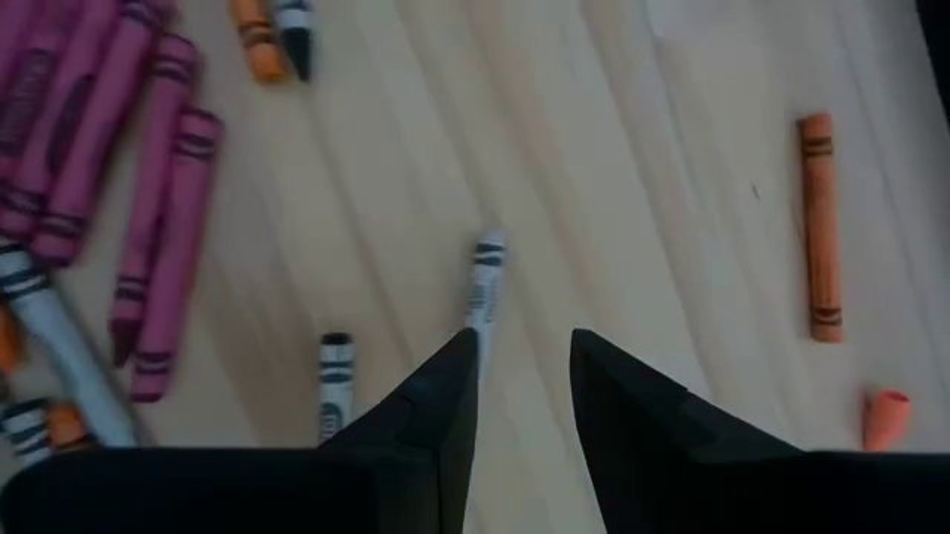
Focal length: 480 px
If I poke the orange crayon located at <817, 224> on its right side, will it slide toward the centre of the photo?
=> yes
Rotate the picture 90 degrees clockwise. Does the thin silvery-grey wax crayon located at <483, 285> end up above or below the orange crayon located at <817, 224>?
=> above
